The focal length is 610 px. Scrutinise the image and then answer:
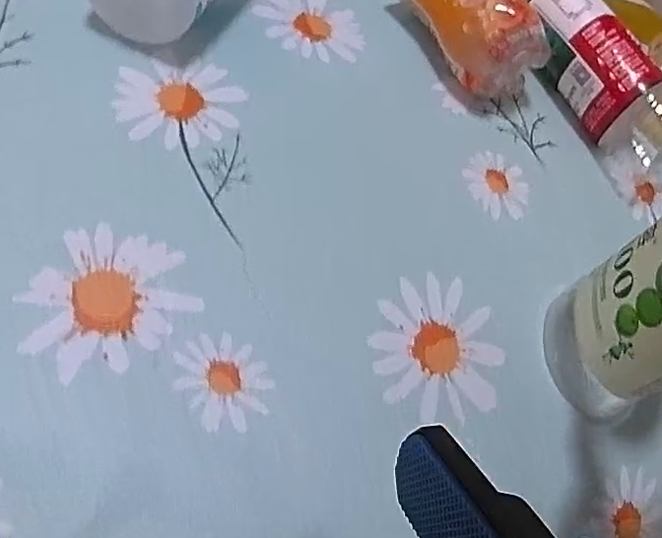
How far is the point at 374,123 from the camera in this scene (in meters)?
0.296

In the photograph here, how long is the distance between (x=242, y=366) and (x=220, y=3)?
19.9 centimetres

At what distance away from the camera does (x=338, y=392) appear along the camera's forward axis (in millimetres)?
227

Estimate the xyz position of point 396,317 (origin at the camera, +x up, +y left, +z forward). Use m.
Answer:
(-0.020, -0.028, 0.250)

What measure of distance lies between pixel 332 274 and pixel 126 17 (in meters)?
0.151

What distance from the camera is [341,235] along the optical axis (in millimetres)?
259

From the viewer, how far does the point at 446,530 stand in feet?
0.333

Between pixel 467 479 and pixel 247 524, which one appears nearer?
pixel 467 479

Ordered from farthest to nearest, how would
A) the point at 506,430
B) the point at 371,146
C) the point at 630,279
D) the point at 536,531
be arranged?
the point at 371,146, the point at 506,430, the point at 630,279, the point at 536,531

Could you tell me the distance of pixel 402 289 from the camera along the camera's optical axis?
0.257 m

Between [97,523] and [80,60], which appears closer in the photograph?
[97,523]

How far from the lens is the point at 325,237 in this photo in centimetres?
25.6

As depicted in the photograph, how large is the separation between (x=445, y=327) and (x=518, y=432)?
5.6 centimetres

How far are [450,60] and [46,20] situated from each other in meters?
0.215

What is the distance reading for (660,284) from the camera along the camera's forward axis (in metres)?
0.208

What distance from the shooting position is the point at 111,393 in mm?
197

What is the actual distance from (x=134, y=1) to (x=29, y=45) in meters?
0.058

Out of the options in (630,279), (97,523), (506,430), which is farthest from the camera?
(506,430)

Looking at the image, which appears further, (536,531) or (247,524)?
(247,524)

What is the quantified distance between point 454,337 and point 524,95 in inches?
6.92

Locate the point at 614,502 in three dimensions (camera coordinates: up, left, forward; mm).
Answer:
(-105, -140, 249)

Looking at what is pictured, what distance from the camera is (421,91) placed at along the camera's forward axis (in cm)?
31.9

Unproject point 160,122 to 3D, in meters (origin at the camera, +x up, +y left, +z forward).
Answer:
(0.065, 0.074, 0.255)
